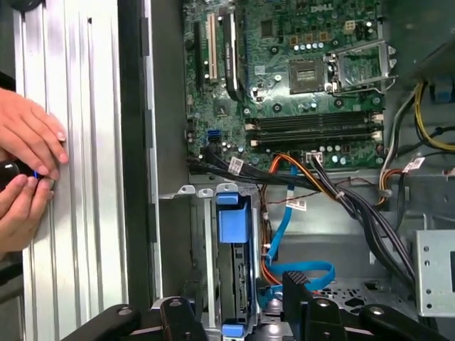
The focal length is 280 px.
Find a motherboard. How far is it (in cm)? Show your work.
Pixel: (280, 82)
Opposite edges: (186, 84), (379, 84)
Span in the image = 379 - 186 = 193 px
Physical span ≈ 24.5 cm
Distance from the camera = focal length * physical span / span in the image = 280 * 24.5 / 193 = 35.5 cm
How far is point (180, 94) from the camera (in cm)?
37.1
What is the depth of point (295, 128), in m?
0.354
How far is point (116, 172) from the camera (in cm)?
42.6
